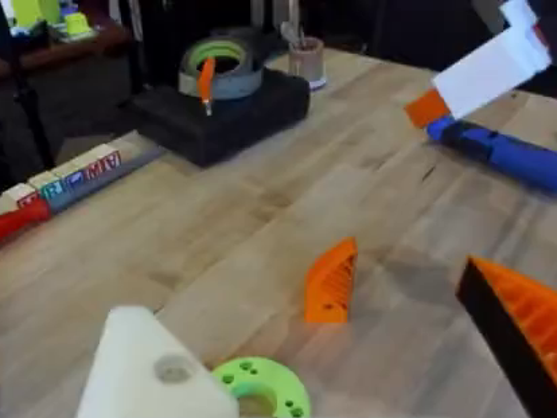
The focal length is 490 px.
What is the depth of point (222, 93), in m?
0.698
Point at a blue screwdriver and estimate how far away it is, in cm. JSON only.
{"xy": [540, 167], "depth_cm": 59.1}
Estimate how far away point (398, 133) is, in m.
0.738
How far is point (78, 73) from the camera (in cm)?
310.6
